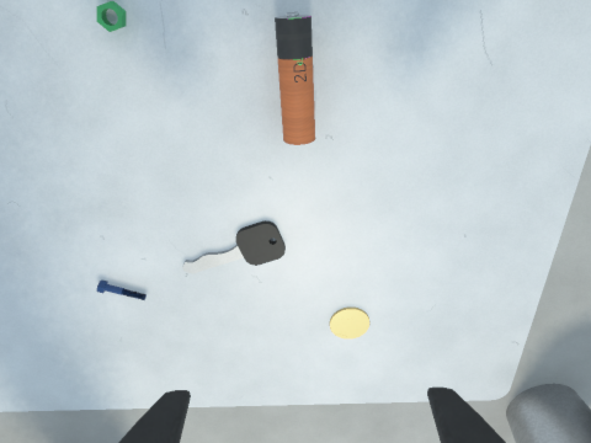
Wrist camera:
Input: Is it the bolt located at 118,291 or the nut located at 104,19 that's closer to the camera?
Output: The nut is in front.
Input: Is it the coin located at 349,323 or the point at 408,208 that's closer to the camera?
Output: The point at 408,208 is in front.
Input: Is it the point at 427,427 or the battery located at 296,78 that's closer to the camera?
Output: The battery located at 296,78 is in front.
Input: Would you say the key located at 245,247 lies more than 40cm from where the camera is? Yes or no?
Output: No.
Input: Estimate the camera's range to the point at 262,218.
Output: It's 22.0cm away.
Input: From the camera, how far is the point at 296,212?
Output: It's 21.9cm away.
